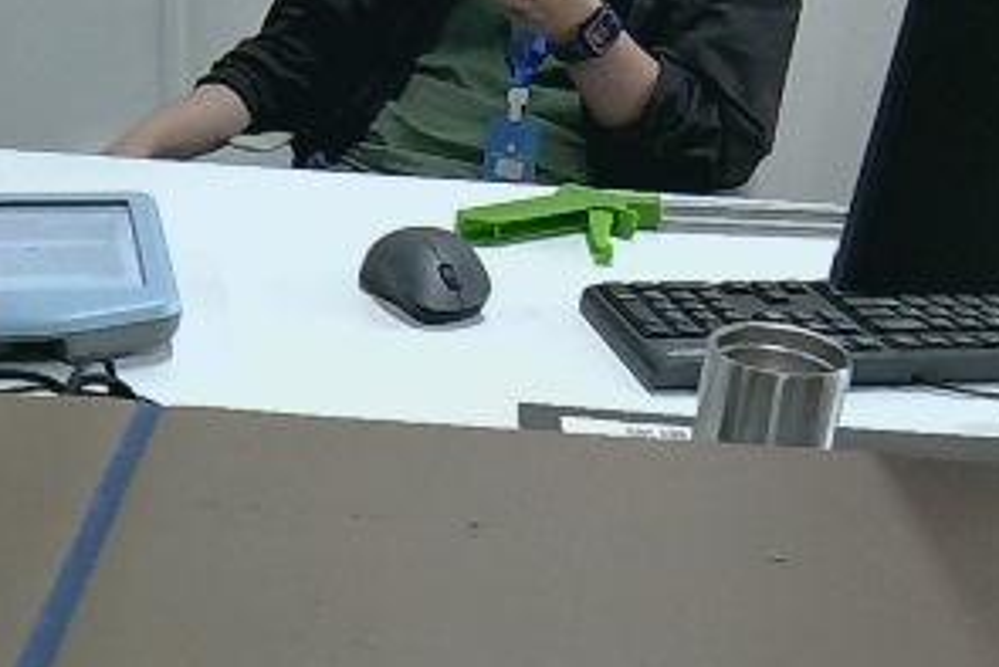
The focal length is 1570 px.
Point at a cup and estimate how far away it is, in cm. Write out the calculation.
Position in the image: (770, 380)
Edges: (698, 379), (843, 388)
Span in pixels = √((843 - 698)² + (388 - 379)²) = 145 px
True span ≈ 5.6 cm
Distance = focal length · true span / span in pixels = 1570 · 5.6 / 145 = 60.6 cm
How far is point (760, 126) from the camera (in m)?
1.631
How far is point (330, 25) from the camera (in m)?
1.713
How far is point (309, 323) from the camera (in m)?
0.949
